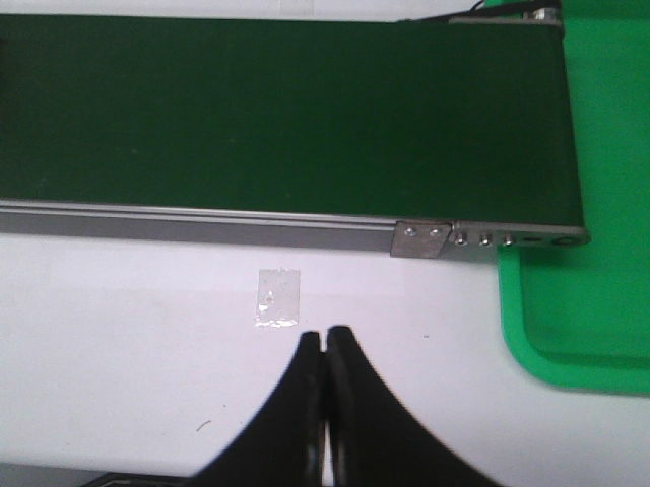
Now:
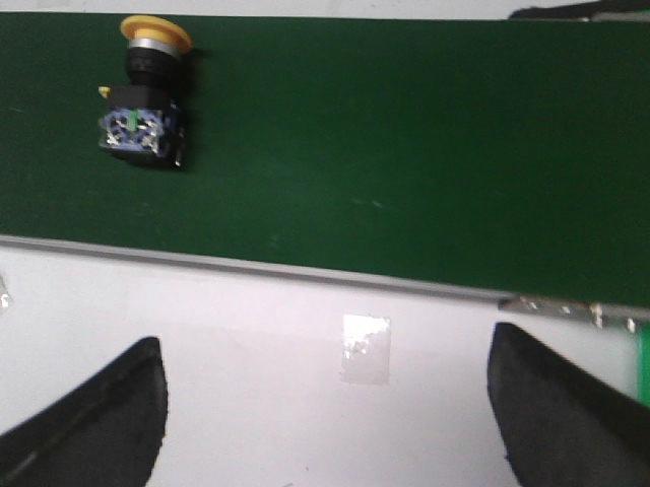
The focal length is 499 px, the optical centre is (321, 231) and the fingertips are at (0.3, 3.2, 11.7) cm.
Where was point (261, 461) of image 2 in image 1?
[181, 404]
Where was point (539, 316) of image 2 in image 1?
[424, 259]
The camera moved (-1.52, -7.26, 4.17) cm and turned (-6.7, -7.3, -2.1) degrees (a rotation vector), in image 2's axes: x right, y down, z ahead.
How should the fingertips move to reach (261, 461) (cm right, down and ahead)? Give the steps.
Same point in image 1: (181, 404)
Lens distortion: small
Corrected for the turn = (181, 404) rotated by (6.7, 7.3, 2.1) degrees = (246, 333)
Parallax in y = 333 - 461 = -128 px
Pixels from centre = 333 - 231 = 102 px
Depth = (focal length · move down - pixels from centre · move ahead) / parallax = (499 · (-7.26) - 102 · 4.17) / (-128) = (-3622.74 - 425.34) / (-128) = -4048.08 / (-128) = 31.6 cm
Right of the camera ≈ -3.8 cm
Down from the camera ≈ 14.4 cm
Offset = (right, down, depth) - fingertips = (-3.8, 14.4, 31.6) - (0.3, 3.2, 11.7) = (-4.1, 11.2, 19.9) cm
Between the fingers? no
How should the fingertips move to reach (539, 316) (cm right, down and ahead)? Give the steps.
Same point in image 1: (424, 259)
Lens distortion: small
Corrected for the turn = (424, 259) rotated by (6.7, 7.3, 2.1) degrees = (492, 206)
Parallax in y = 206 - 316 = -110 px
Pixels from centre = 206 - 231 = -25 px
Depth = (focal length · move down - pixels from centre · move ahead) / parallax = (499 · (-7.26) - (-25) · 4.17) / (-110) = (-3622.74 - (-104.25)) / (-110) = -3518.49 / (-110) = 32.0 cm
Right of the camera ≈ 13.8 cm
Down from the camera ≈ 5.4 cm
Offset = (right, down, depth) - fingertips = (13.8, 5.4, 32.0) - (0.3, 3.2, 11.7) = (13.5, 2.2, 20.3) cm
Between the fingers? no
